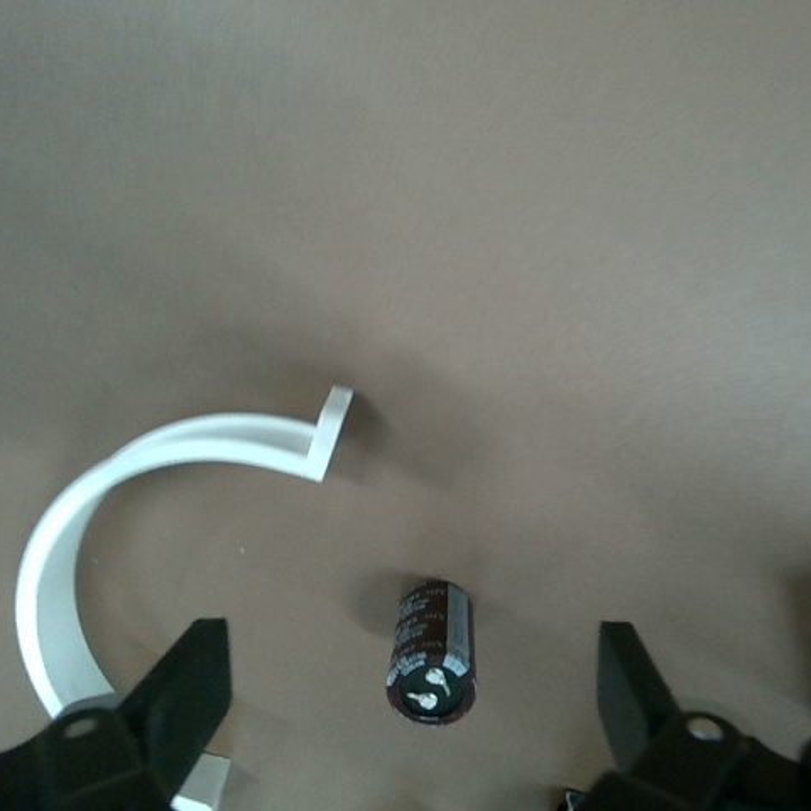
Check whether the width of the capacitor is under 1 cm. Return a boolean.
False
The capacitor — real length in centimeters?
4.9 cm.
Tell me the distance between the camera and the capacitor. Measure in centimeters.
20.9 cm.
